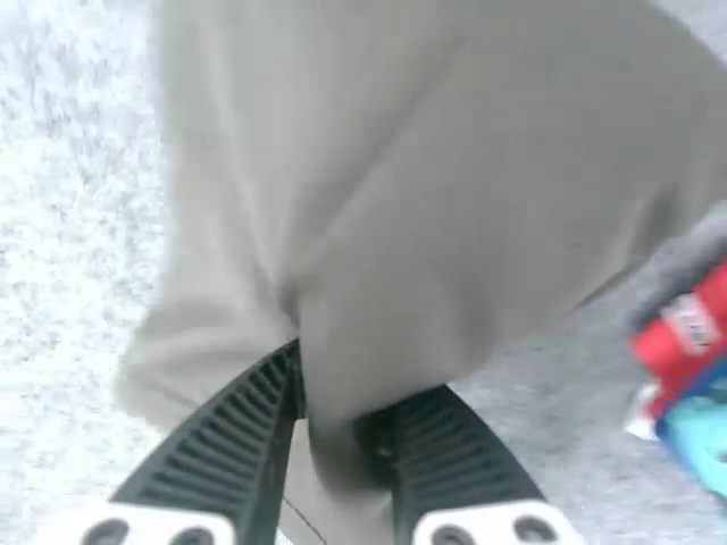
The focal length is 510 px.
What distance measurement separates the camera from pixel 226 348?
190mm

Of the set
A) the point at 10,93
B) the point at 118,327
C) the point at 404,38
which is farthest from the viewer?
the point at 118,327

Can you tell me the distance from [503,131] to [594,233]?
0.045 meters

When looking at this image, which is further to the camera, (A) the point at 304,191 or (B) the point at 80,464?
(B) the point at 80,464

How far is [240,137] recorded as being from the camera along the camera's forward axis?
17.1 centimetres

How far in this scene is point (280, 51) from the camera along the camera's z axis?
0.162 m

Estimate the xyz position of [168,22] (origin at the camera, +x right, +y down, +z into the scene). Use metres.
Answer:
(-0.068, -0.083, 0.171)

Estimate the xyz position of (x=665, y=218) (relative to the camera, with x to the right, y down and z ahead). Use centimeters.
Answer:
(9.7, -1.8, 17.2)

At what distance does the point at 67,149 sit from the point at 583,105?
180mm

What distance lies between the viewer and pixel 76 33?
0.573 ft

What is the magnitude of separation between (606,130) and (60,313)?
21.5 cm

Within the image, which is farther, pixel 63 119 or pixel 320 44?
pixel 63 119

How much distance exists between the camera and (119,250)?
200 millimetres

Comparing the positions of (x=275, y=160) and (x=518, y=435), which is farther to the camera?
(x=518, y=435)

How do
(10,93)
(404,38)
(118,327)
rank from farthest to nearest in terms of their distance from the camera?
(118,327)
(10,93)
(404,38)

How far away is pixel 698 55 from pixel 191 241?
18.0cm

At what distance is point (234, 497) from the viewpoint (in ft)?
0.266

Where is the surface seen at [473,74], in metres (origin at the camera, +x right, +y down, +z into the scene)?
(0.031, -0.062, 0.161)

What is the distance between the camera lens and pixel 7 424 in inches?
8.93

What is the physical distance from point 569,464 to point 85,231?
0.728 feet

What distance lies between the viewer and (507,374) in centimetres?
21.2

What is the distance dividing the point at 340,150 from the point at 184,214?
6.2 centimetres

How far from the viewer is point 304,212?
0.561 ft
